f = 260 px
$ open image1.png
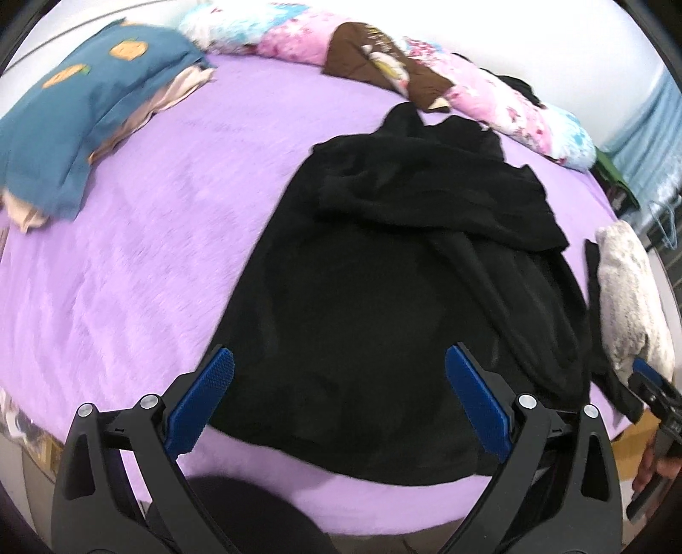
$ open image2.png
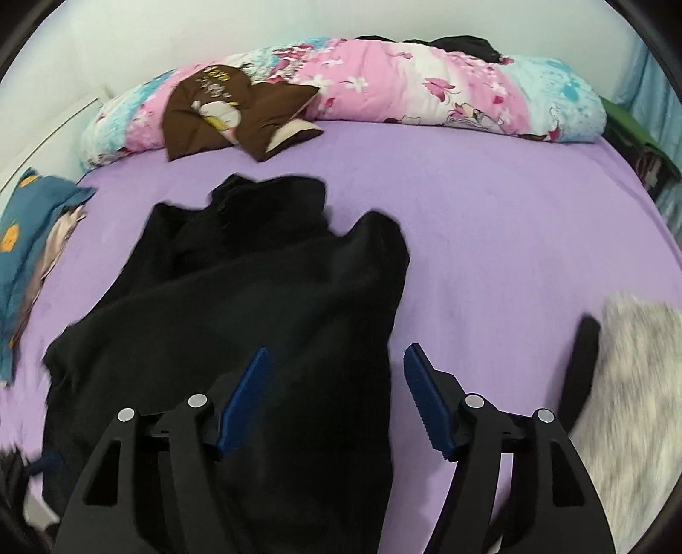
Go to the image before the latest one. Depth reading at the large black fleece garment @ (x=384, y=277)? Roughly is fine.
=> 266 millimeters
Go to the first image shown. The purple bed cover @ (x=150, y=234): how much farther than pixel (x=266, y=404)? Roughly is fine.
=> 59 millimeters
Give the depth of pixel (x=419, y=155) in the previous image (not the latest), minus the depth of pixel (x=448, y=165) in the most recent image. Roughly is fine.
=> -64 millimeters
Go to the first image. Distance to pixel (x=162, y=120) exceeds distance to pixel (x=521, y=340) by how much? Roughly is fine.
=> 131 millimeters
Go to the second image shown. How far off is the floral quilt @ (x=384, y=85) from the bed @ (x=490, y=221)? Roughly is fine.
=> 409 millimeters
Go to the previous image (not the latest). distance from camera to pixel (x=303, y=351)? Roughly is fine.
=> 216 millimeters
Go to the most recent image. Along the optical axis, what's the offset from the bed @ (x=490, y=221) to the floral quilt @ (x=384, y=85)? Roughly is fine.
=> 139 millimeters
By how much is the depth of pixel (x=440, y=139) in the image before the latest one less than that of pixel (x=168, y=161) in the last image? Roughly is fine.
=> 87 millimeters
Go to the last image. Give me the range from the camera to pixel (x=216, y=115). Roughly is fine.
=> 479 millimeters
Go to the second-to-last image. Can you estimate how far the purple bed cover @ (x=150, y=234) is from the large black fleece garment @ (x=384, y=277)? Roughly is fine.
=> 273 millimeters
